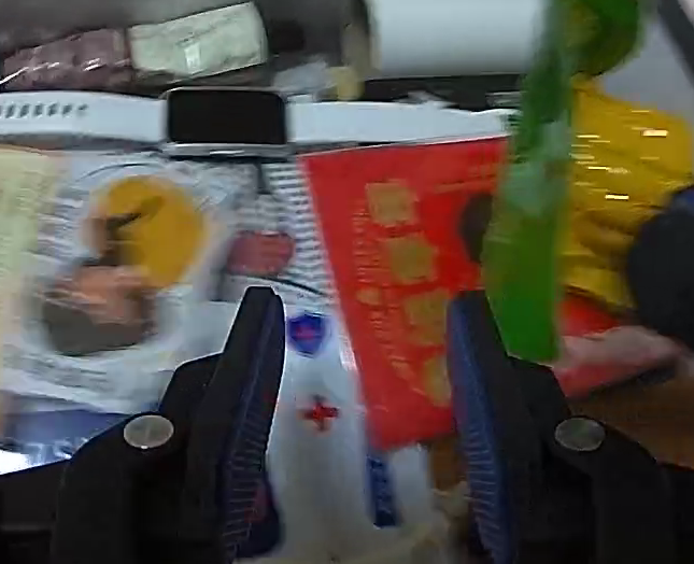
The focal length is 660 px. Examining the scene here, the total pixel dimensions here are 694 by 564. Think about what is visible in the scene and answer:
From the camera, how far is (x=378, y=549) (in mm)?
165

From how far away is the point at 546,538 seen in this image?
0.072 meters

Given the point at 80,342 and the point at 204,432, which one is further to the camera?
the point at 80,342

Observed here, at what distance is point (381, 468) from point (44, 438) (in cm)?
8.7

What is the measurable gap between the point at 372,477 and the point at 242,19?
0.539ft

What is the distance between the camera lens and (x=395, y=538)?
0.550 ft

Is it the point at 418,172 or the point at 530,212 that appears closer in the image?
the point at 530,212

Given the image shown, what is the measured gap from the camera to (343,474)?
0.171m

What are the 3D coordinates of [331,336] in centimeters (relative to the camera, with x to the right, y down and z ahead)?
(-0.4, 1.5, 18.0)

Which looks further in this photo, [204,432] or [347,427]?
[347,427]

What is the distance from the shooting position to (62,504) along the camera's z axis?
7.0 centimetres

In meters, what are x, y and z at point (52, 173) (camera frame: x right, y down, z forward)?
(-0.091, -0.030, 0.187)

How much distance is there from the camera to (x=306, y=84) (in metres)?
0.243

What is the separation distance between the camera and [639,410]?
204 mm

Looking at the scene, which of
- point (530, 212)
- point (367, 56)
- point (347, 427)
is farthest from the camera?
point (367, 56)

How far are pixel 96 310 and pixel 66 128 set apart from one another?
0.221 feet

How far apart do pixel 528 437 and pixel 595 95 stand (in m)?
0.126

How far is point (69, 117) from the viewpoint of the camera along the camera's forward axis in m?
0.196

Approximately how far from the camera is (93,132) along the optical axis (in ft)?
0.650

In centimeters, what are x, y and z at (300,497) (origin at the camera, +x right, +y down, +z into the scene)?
(-1.2, 5.7, 16.6)

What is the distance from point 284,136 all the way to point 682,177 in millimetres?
126

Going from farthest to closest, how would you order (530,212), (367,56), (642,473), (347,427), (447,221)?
1. (367,56)
2. (447,221)
3. (347,427)
4. (530,212)
5. (642,473)
